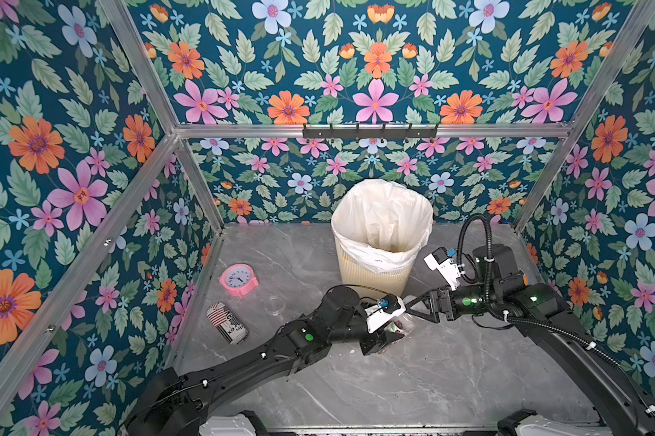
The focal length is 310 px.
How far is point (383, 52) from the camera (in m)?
0.80
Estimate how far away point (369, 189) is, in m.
0.93
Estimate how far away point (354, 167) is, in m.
1.07
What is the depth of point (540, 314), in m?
0.49
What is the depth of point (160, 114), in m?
0.89
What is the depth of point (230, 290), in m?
1.01
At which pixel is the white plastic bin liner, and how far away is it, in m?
(377, 225), 0.972 m
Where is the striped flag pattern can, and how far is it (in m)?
(223, 318), 0.936 m
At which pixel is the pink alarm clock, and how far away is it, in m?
(237, 280), 1.032 m
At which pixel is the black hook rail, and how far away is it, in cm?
(330, 132), 93.7 cm
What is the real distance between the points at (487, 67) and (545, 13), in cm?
15.1
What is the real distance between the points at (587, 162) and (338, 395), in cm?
97.1
